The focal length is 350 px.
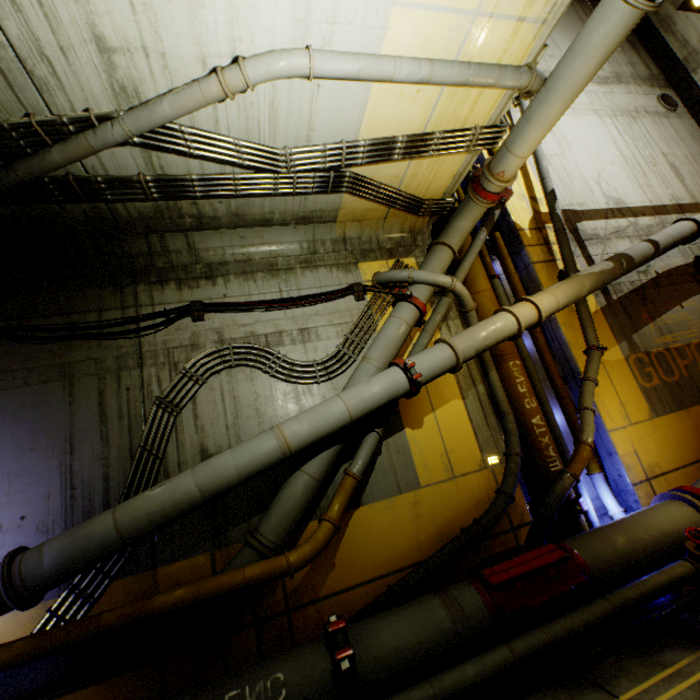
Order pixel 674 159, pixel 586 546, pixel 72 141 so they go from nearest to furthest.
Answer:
pixel 72 141
pixel 586 546
pixel 674 159

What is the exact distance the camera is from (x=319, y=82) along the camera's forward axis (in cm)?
435

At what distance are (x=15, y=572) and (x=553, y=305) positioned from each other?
8342 mm

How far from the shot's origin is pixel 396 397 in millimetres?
5273

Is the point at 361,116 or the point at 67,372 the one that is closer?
the point at 361,116

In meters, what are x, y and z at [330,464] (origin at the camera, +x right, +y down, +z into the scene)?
(-0.28, 1.69, 5.18)

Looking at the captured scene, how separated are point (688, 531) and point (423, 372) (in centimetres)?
426

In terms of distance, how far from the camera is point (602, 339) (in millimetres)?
7984

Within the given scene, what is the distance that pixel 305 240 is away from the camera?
7051 millimetres

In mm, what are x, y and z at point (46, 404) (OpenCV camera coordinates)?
(-4543, 810, 5238)

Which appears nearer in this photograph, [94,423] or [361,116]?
[361,116]

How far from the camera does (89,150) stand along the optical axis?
4168mm

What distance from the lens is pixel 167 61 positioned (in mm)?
3764

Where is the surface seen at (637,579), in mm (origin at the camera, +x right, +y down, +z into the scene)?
(4236, 3381, 5164)

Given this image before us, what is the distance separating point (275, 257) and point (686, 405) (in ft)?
31.5

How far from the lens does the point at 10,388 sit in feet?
17.1

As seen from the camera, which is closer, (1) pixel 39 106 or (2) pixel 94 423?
(1) pixel 39 106

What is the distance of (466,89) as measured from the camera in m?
4.92

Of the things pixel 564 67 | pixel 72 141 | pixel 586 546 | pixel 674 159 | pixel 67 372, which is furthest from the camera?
pixel 674 159

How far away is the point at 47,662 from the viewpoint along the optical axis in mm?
3805

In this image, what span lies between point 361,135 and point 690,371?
9186 millimetres

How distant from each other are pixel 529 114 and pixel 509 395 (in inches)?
185

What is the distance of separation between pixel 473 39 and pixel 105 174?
201 inches
